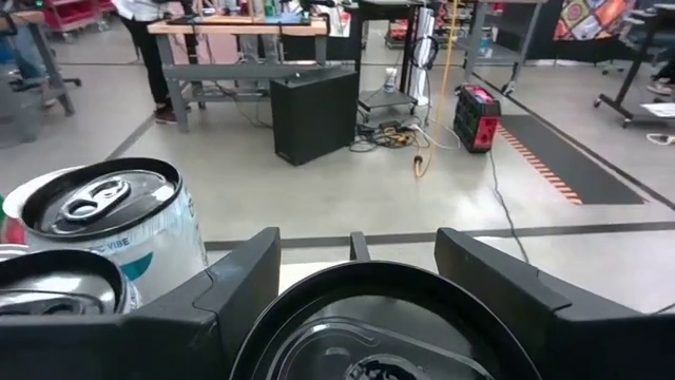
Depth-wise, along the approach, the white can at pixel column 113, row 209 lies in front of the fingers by 1.8 cm.
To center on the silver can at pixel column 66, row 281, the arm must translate left.
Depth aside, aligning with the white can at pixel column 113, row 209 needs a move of 9.2 cm left and 0.4 cm up.
